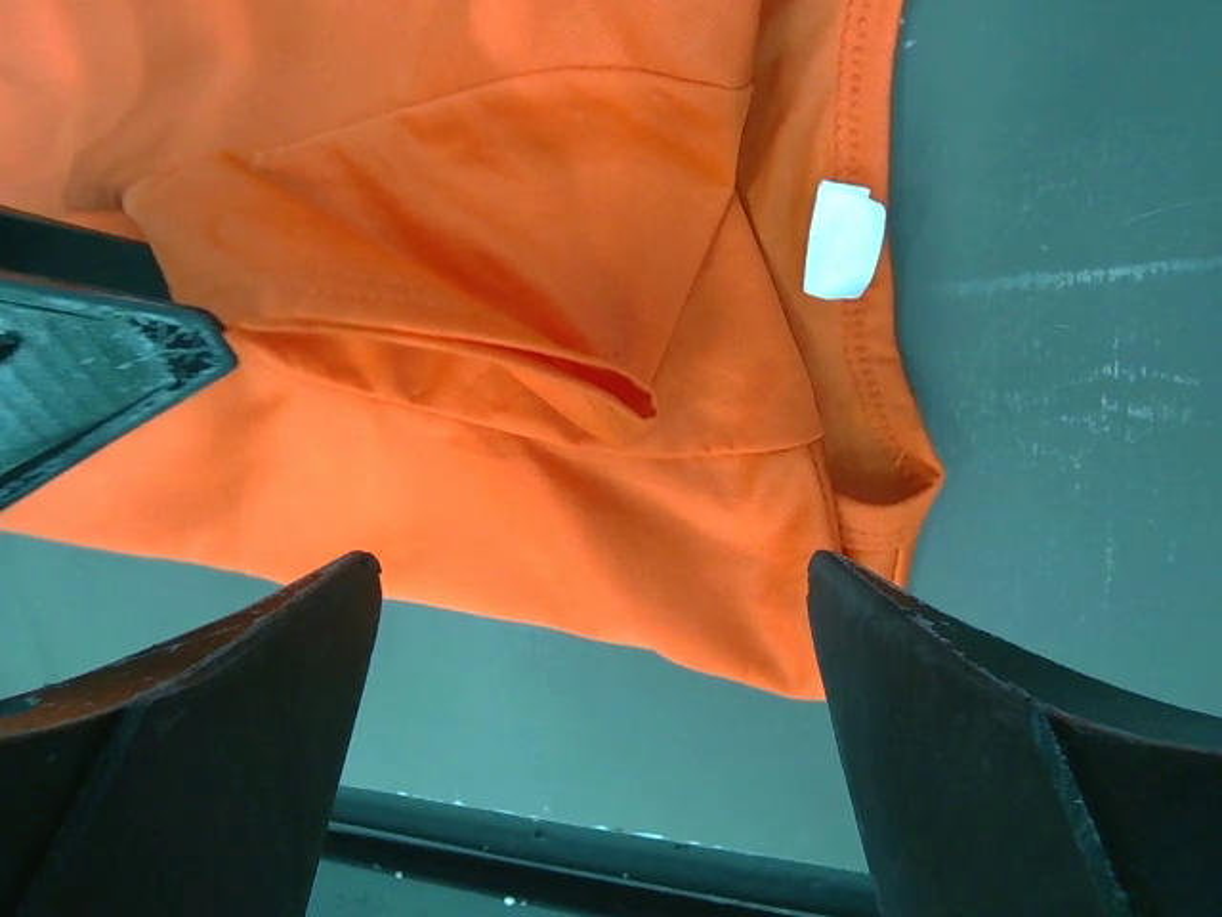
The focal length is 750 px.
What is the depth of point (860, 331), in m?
0.190
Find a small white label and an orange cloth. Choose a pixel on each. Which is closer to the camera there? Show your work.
Small white label: pixel (846, 220), depth ≈ 18.0 cm
Orange cloth: pixel (489, 237), depth ≈ 20.6 cm
Comparison: 18.0 < 20.6
Closer to the camera: small white label
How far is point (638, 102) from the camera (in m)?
0.179
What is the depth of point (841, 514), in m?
0.196
